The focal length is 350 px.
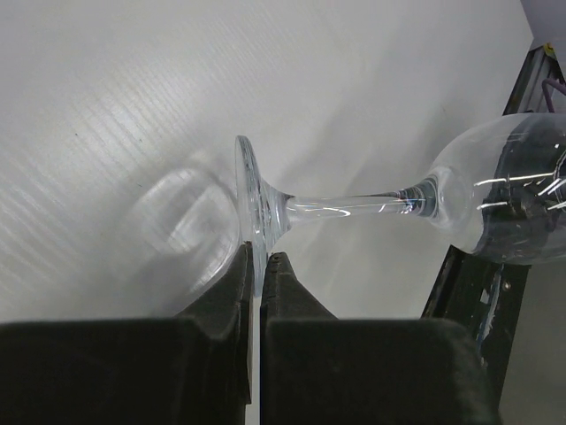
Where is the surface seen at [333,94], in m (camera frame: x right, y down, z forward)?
(0.034, -0.087, 0.245)

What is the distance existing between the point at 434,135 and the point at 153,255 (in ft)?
0.92

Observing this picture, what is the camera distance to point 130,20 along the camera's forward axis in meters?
0.16

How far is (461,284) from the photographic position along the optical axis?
12.60 inches

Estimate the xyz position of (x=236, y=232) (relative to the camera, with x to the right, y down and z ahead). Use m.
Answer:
(-0.026, 0.008, 0.182)

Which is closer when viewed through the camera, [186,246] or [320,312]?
[320,312]

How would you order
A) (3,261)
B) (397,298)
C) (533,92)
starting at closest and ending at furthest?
(3,261) < (397,298) < (533,92)

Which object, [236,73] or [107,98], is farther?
[236,73]

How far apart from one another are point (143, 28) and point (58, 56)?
4.2 cm

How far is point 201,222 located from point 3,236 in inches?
3.01

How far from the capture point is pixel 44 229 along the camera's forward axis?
13.0cm

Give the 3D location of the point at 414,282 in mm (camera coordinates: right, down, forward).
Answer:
(103, 53, 276)

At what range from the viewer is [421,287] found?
28.1cm

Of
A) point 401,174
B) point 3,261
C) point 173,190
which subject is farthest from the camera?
point 401,174

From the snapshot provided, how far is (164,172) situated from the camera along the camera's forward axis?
0.16m

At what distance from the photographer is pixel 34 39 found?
13.7 cm

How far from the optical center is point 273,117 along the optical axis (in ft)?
0.68

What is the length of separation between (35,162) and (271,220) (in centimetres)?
9.6

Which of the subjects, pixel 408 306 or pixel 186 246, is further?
pixel 408 306

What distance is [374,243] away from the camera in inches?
9.89

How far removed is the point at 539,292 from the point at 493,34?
1.136ft

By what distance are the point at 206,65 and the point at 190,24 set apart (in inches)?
0.88

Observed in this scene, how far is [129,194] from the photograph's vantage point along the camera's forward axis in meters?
0.15
